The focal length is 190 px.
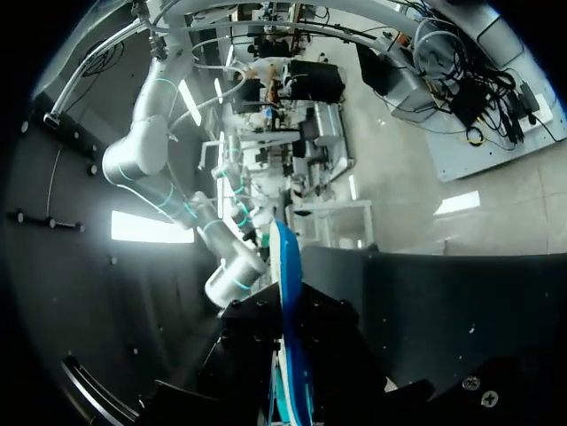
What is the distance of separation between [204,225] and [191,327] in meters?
4.768

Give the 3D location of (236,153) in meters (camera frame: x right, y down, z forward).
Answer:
(-0.502, -0.614, 1.657)

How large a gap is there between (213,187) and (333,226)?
4.020m

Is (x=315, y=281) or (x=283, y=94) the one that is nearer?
(x=315, y=281)

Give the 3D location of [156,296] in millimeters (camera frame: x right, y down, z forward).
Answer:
(-2587, 1511, 2711)

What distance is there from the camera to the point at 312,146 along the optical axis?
2.175 m

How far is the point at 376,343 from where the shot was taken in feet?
0.637

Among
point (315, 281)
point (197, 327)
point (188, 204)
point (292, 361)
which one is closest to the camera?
point (292, 361)

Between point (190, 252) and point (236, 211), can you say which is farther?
point (190, 252)

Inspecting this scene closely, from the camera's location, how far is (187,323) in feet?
11.810

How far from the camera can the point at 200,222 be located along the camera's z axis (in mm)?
576

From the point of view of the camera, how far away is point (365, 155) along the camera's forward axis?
1.455 meters

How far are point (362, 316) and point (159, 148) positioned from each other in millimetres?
534

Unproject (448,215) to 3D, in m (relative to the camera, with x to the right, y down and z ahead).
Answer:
(0.791, -0.018, 0.683)

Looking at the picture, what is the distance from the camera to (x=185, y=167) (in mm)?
4143

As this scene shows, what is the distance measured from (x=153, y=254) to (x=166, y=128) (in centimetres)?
355.3

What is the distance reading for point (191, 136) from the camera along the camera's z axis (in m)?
4.263

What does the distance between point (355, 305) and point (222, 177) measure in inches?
51.97

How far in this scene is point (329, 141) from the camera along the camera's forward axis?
1.767 metres

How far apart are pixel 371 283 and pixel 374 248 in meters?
1.346

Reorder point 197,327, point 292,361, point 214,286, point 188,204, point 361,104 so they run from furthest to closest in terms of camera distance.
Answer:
point 197,327 → point 361,104 → point 188,204 → point 214,286 → point 292,361

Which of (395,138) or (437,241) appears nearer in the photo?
(437,241)

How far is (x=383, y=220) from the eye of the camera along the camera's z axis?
131.1 cm
